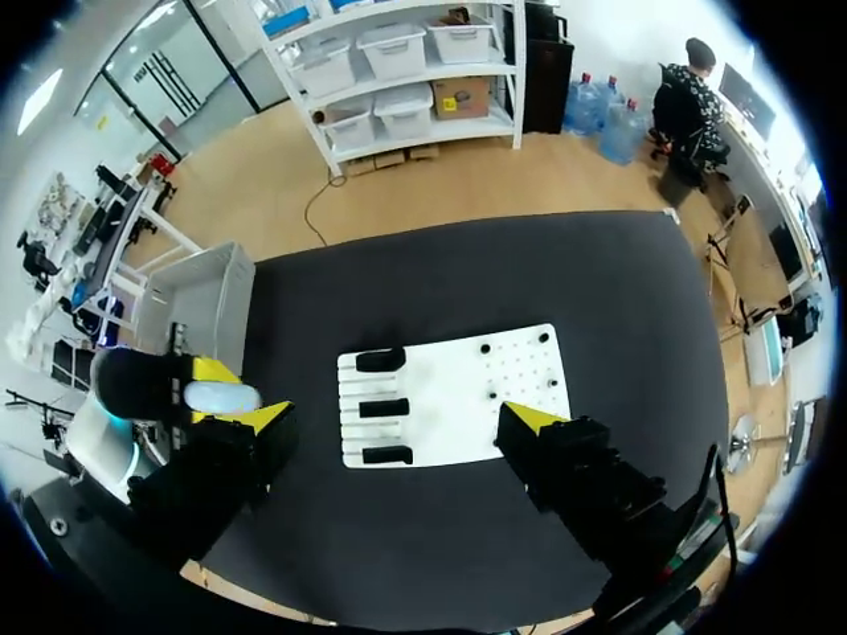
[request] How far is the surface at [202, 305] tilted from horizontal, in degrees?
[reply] Approximately 4°
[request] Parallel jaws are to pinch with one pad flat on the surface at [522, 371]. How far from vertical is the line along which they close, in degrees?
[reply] Approximately 0°
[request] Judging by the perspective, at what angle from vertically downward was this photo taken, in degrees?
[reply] Approximately 21°
